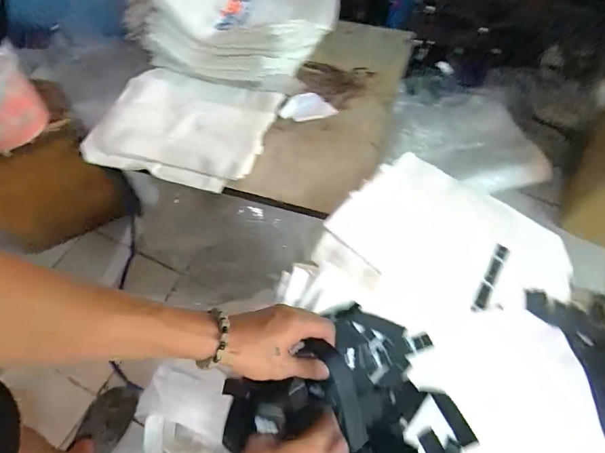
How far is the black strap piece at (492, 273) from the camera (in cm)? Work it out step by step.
Edges: (504, 246), (476, 310)
Physical span: about 14.1 cm
Apparent span = sqrt((504 - 476)^2 + (310 - 246)^2) = 70 px
Focal length: about 390 px
Distance = focal length * physical span / apparent span = 390 * 14.1 / 70 = 78.6 cm
